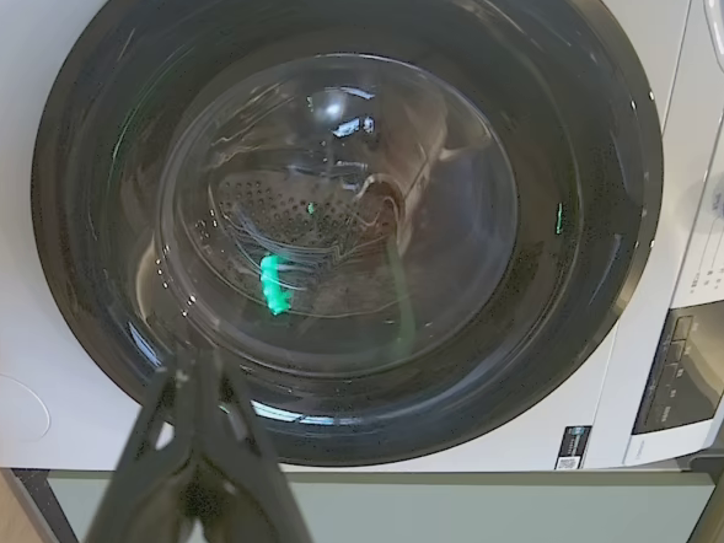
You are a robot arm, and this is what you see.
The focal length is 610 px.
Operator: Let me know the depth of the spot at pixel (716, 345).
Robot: 60.7cm or so.
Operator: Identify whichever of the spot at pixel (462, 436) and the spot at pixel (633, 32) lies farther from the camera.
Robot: The more distant is the spot at pixel (462, 436).
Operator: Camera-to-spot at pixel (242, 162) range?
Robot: It's 50.0cm away.
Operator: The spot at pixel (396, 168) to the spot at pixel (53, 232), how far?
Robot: About 28.5cm apart.
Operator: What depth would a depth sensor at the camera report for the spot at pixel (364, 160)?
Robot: The spot at pixel (364, 160) sits about 50.5cm away.
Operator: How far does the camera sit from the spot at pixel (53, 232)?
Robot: Depth: 45.8cm.
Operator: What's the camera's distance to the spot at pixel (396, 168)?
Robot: Its depth is about 50.9cm.
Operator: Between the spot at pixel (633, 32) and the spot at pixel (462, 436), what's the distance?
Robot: Just about 36.0cm.
